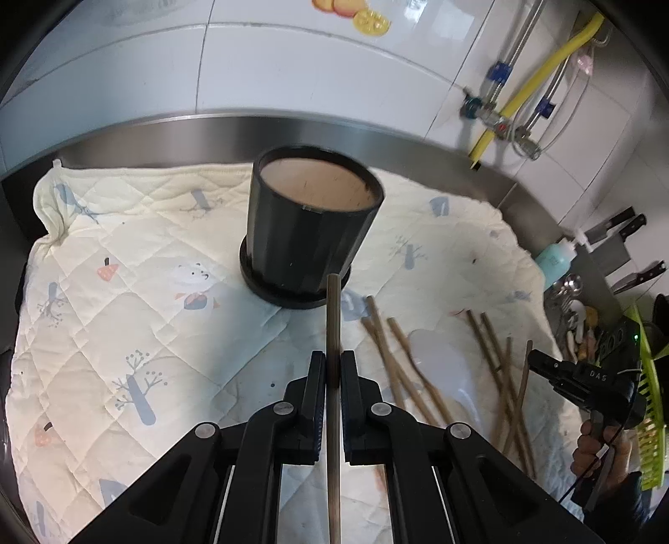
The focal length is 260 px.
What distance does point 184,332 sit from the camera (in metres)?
0.186

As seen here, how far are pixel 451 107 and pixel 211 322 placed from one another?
0.431m

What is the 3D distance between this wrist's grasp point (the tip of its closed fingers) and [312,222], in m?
0.084

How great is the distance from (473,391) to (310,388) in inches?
8.84

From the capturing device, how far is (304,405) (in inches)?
3.06

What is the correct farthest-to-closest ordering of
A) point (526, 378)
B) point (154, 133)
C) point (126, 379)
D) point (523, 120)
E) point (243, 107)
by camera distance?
point (523, 120), point (526, 378), point (243, 107), point (154, 133), point (126, 379)

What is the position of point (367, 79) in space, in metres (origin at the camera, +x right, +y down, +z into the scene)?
(0.040, -0.261, 0.238)

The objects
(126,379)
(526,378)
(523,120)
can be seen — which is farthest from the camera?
(523,120)

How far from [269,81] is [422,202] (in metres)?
0.282

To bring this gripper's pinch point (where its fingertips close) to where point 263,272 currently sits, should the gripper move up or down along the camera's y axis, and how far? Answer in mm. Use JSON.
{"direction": "up", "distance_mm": 50}

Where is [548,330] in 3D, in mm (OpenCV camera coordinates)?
(384, 72, 343)

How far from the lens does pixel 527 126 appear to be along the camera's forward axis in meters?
0.298

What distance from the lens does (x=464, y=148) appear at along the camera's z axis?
1.218 ft

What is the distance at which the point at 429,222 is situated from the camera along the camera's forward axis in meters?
0.381

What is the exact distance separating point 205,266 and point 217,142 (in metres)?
0.140

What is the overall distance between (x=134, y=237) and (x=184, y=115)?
0.143 meters

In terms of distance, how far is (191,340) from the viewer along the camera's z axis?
18.5cm

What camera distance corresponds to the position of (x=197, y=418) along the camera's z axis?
153 mm

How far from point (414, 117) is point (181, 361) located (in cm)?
41.0

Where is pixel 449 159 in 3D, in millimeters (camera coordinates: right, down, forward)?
(189, -217, 358)

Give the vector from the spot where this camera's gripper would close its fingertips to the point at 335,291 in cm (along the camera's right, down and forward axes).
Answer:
(0.1, -3.5, 0.7)

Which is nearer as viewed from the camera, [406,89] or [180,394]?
[180,394]

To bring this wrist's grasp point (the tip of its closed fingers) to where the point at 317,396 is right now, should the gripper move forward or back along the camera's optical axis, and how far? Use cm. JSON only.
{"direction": "back", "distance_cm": 4.6}

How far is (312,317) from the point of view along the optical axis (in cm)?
23.2

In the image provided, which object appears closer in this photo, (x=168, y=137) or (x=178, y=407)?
(x=178, y=407)

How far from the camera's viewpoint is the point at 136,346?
6.43 inches
